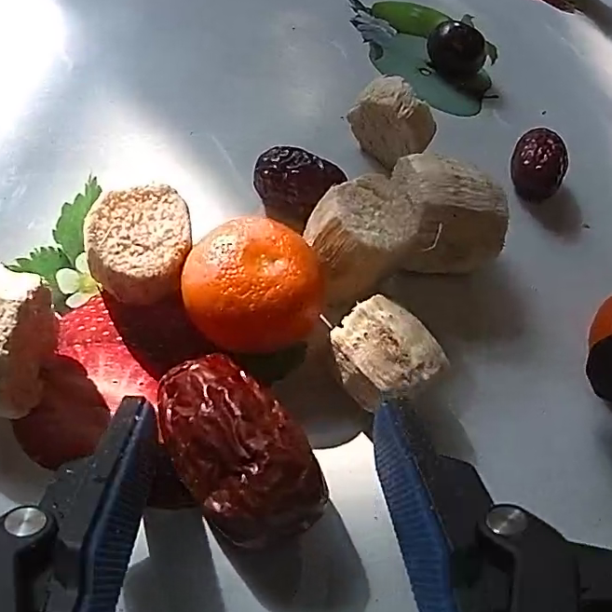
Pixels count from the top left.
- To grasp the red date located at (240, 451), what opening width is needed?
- roughly 24 mm
